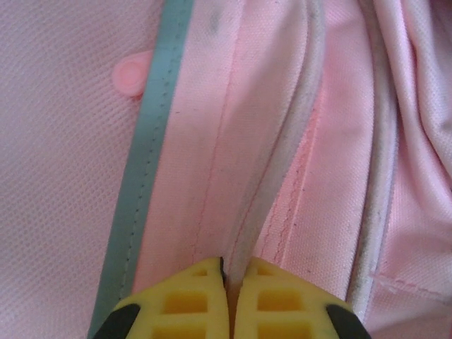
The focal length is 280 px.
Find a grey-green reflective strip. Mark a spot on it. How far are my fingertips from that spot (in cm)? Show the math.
Where the fingertips would meet: pixel (228, 272), depth ~ 9.4 cm
Grey-green reflective strip: pixel (126, 233), depth ~ 9.4 cm
Forward = object depth - fingertip depth = 9.4 - 9.4 = 0.0 cm
Right of the fingertips ~ -3.5 cm
Down from the fingertips ~ -1.3 cm
Distance = sqrt(forward**2 + right**2 + down**2) = sqrt(0.0**2 + (-3.5)**2 + (-1.3)**2) = 3.7 cm
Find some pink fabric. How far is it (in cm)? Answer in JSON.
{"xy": [66, 127], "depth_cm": 9.1}
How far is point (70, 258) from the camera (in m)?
0.093
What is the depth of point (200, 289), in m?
0.071
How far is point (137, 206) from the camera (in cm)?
9.4
